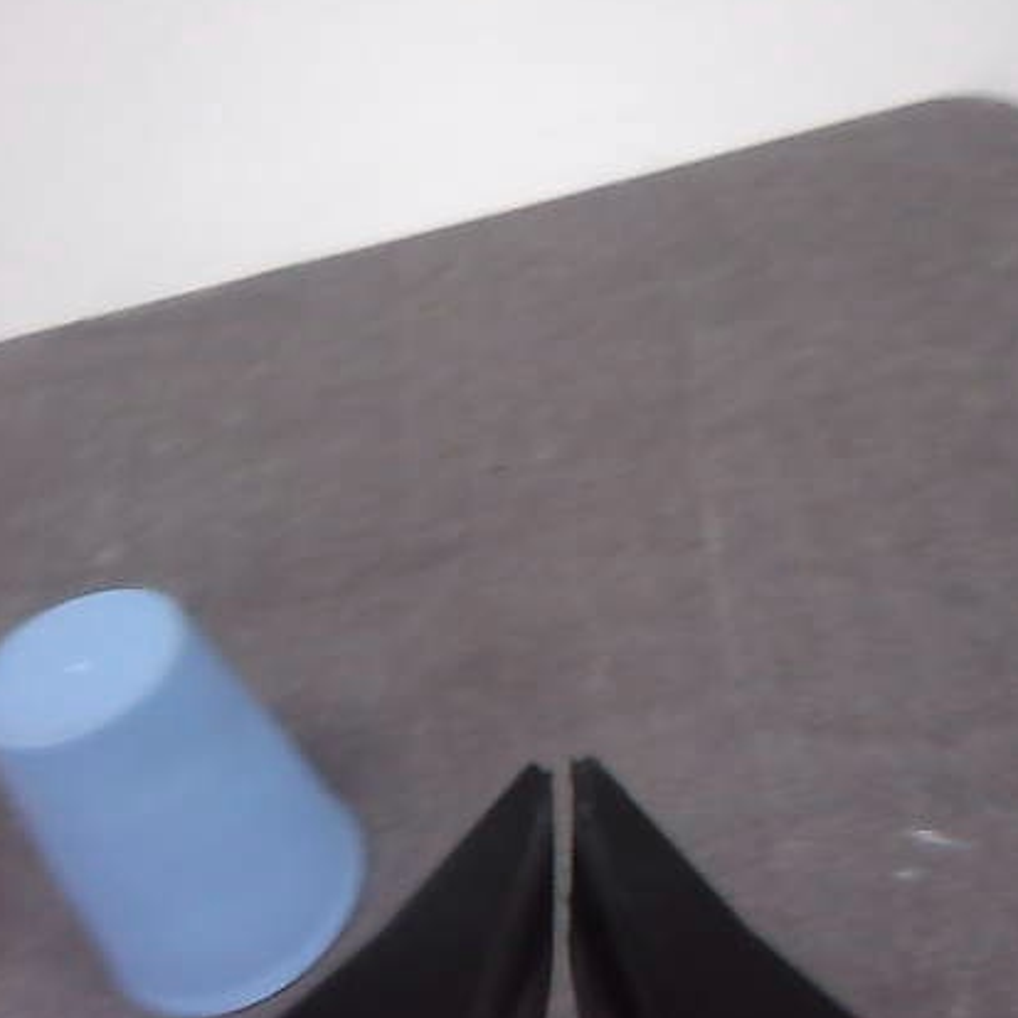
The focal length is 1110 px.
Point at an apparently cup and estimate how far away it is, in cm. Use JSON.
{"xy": [200, 846], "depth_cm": 30.0}
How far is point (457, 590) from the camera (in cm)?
44.9
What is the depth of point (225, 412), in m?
0.600
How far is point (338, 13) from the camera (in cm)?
65.0
